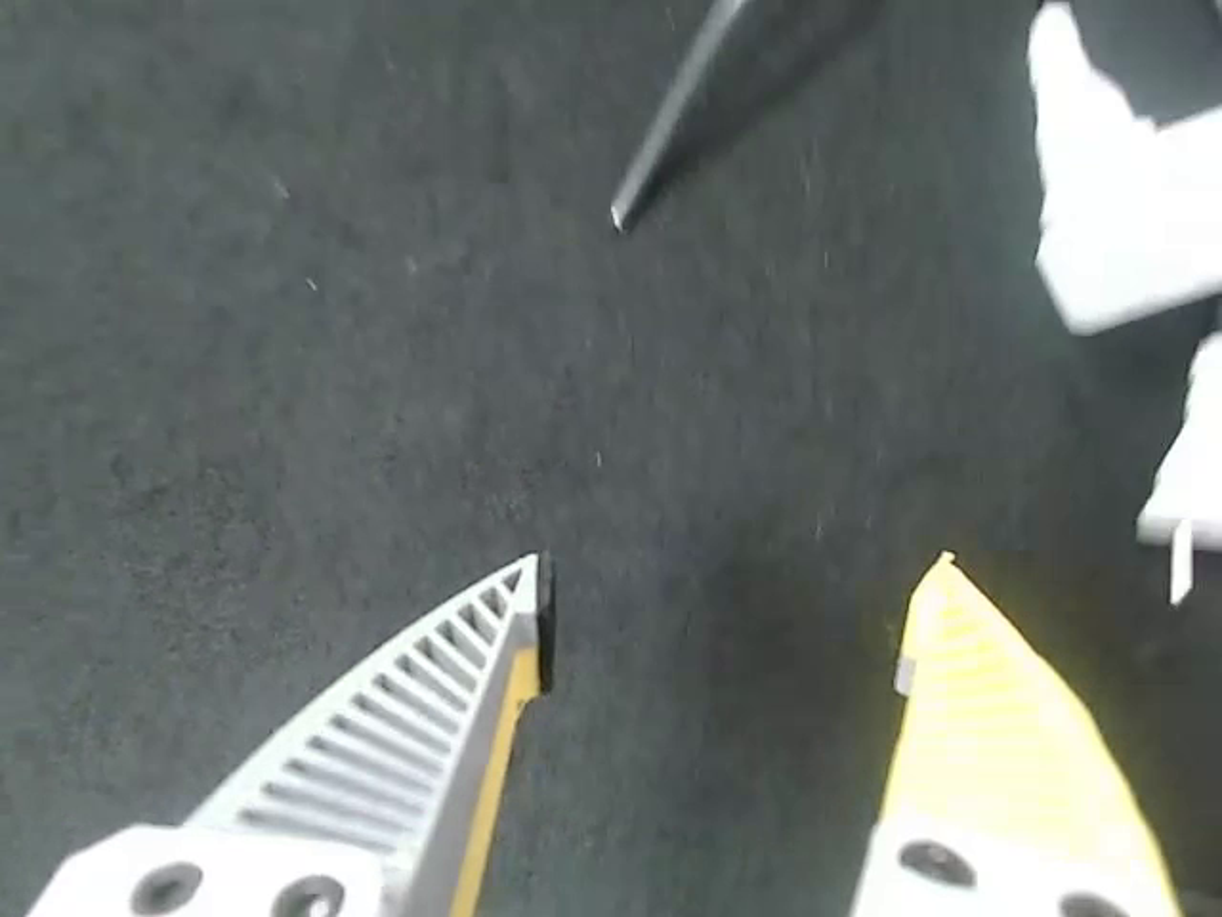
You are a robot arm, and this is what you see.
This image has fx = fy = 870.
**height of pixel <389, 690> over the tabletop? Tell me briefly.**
Relative to the tabletop, the height of pixel <389, 690> is 7.6 centimeters.

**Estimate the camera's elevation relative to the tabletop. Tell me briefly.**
The camera is 17.8 centimeters above the tabletop.

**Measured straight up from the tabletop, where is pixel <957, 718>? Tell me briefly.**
Relative to the tabletop, the height of pixel <957, 718> is 7.9 centimeters.

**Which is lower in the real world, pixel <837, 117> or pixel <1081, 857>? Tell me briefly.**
The one that's lower is pixel <837, 117>.

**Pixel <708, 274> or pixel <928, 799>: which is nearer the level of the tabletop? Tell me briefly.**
The one that's lower is pixel <708, 274>.

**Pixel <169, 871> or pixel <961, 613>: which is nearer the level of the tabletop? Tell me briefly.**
Of pixel <169, 871> and pixel <961, 613>, pixel <961, 613> is lower.

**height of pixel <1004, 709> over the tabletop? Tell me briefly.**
Relative to the tabletop, the height of pixel <1004, 709> is 8.0 centimeters.

